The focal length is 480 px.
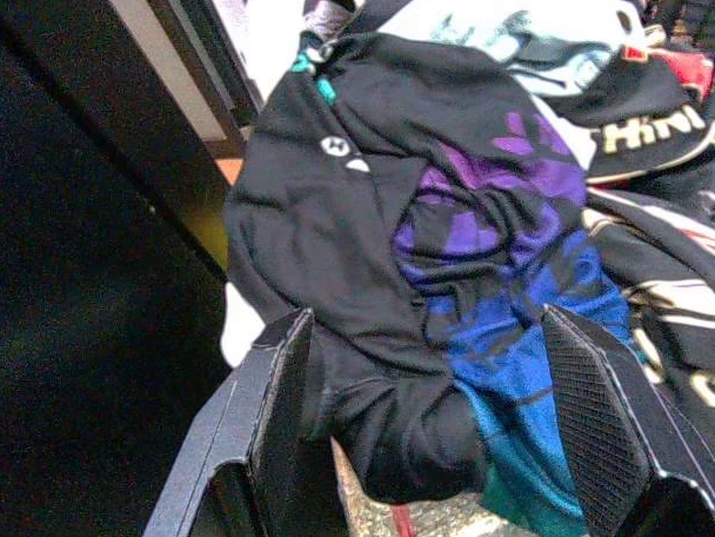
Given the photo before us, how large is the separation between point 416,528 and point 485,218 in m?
0.366

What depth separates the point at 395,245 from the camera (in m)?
0.245

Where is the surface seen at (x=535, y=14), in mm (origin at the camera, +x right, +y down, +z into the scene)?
(95, -134, 253)

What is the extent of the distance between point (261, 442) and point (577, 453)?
2.36 inches

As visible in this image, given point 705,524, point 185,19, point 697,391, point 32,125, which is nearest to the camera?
point 705,524

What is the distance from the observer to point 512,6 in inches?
10.12

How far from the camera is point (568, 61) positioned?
26.6 cm

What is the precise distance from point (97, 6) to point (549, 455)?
35.9cm

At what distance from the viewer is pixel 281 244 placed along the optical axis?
26.3 centimetres

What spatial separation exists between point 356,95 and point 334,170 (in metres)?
0.046

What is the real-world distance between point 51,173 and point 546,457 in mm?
257

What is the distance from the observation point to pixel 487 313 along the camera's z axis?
0.761 feet

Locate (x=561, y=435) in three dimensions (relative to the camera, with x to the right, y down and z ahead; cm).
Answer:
(4.3, 3.5, 10.2)

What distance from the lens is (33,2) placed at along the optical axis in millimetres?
257

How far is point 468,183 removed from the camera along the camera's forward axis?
0.249 metres

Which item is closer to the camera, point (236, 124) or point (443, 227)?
point (443, 227)

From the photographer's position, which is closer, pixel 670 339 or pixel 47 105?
pixel 670 339

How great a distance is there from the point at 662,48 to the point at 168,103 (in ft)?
1.120

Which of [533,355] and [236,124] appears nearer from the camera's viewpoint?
[533,355]

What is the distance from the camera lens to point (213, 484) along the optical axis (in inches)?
2.66

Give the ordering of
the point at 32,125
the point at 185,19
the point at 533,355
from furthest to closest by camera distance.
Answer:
the point at 185,19 > the point at 32,125 > the point at 533,355

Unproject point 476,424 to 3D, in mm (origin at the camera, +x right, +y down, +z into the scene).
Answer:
(49, 64, 197)

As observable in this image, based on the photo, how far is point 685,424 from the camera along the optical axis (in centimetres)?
7.2
